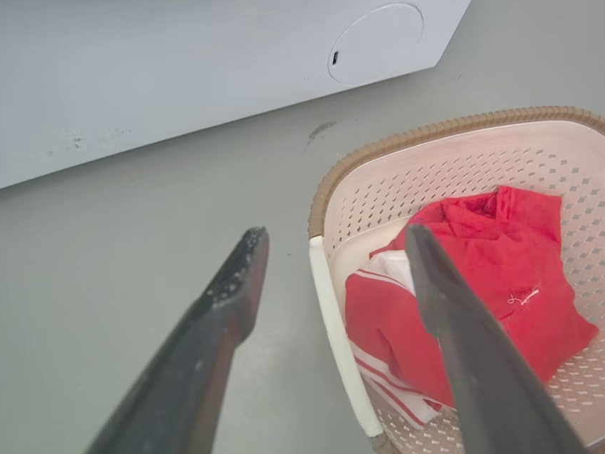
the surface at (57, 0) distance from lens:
10 inches
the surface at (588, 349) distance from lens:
12 inches
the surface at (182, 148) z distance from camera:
18 inches
